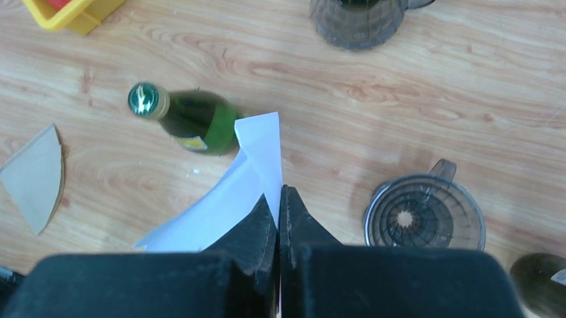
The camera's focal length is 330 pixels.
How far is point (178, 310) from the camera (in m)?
0.031
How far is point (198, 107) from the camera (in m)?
0.296
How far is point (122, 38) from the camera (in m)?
0.458
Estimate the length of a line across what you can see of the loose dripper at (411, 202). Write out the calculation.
True size ≈ 9.5 cm
Edges: (370, 201), (477, 206)
Apparent size = sqrt((477 - 370)^2 + (206 - 201)^2) = 107 px
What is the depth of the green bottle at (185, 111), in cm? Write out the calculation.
True size ≈ 4.8 cm
Edges: (176, 141), (192, 90)
Apparent size = sqrt((192 - 176)^2 + (141 - 90)^2) = 53 px
Depth = focal length * true size / apparent size = 330 * 4.8 / 53 = 29.9 cm
